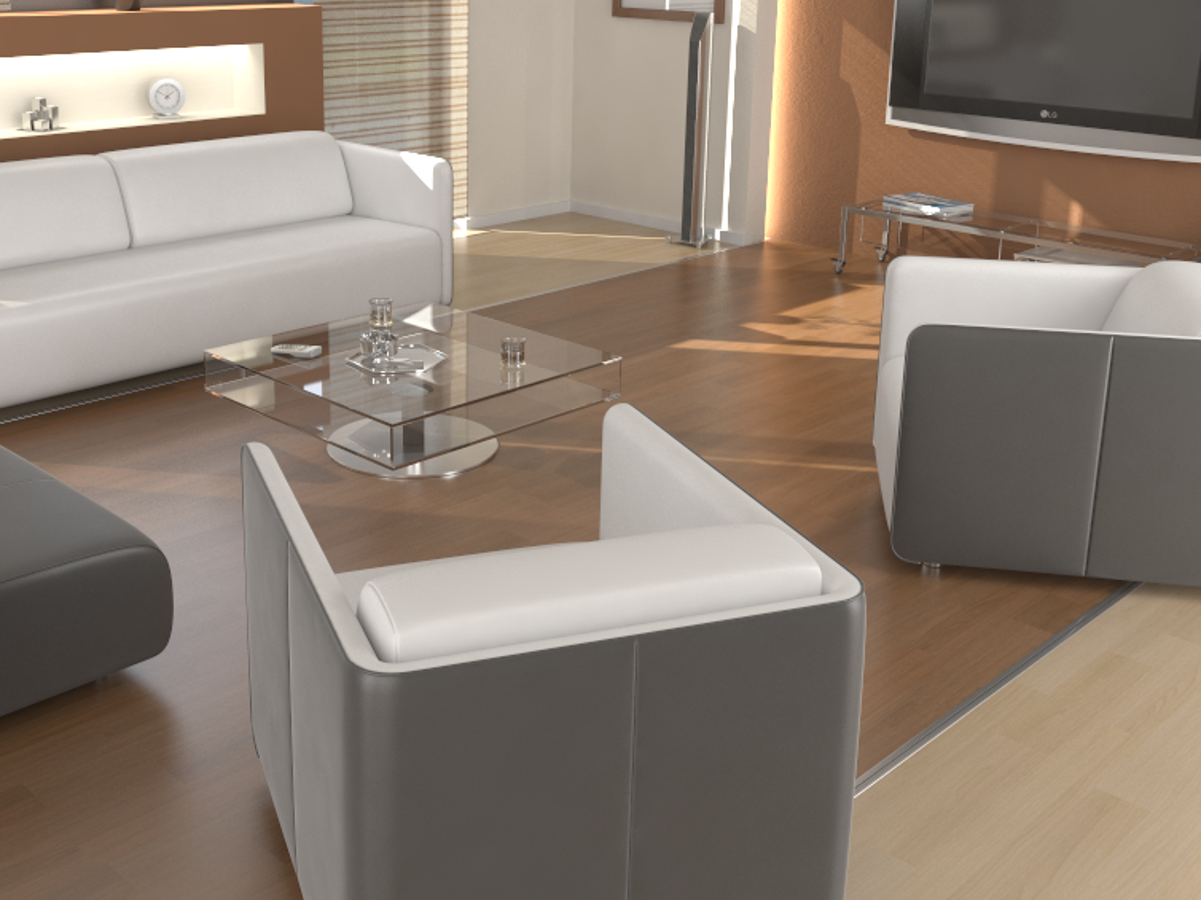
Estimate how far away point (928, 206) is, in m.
6.44
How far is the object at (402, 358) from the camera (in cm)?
421.9
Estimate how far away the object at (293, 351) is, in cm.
426.5
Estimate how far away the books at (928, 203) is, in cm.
644.1
